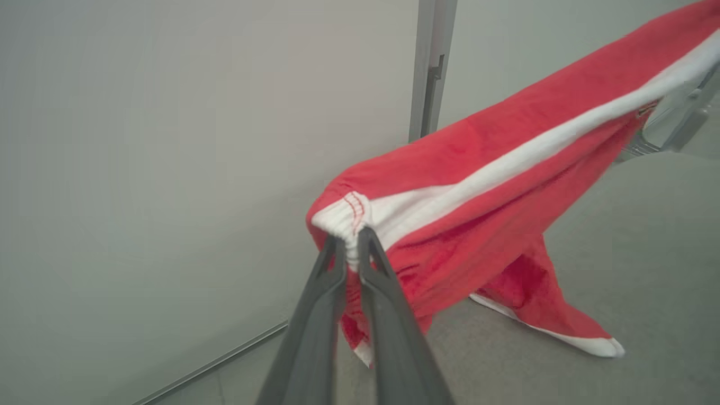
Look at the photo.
Input: Would the point at 581,383 be more than 90 mm from the camera in this shot? Format: JSON
Output: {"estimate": true}
Input: Now find how far the point at 92,34 is from the point at 630,337. Use mm. Format: JSON
Output: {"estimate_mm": 515}
Input: How far is the point at 468,323 from the point at 110,29 (mm)? Format: JSON
Output: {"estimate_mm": 390}
Input: how far away is the point at 630,337 from the camera in this shot
Use mm. Format: JSON
Output: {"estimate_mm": 231}
